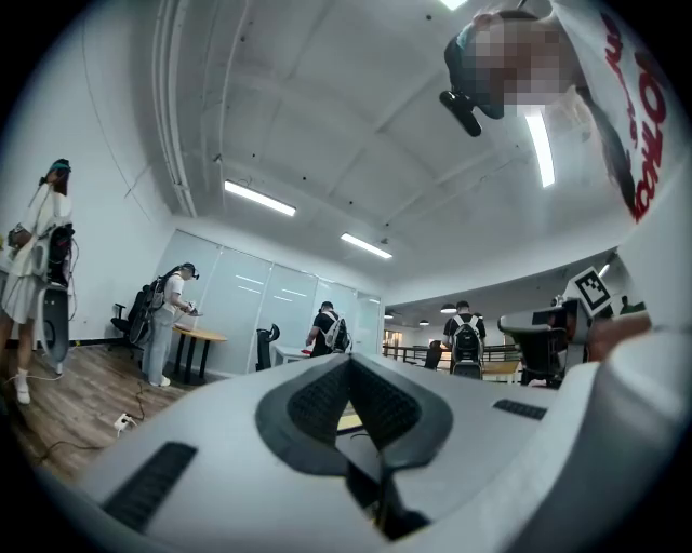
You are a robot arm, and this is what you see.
The distance from the camera to point <264, 243> is 3.14 metres.
From where the picture was taken, point <470, 225> is about 3.06 metres away.
Of the two, point <345, 149> and point <300, 274>, the one nearest the camera is point <345, 149>.
Between point <350, 135> and point <421, 223>, the object deeper in the scene is point <421, 223>.
distance from point <470, 225> to point <300, 274> is roughly 3.96 metres
Relative to the camera, point <425, 291> sits at a depth of 3.64 metres.
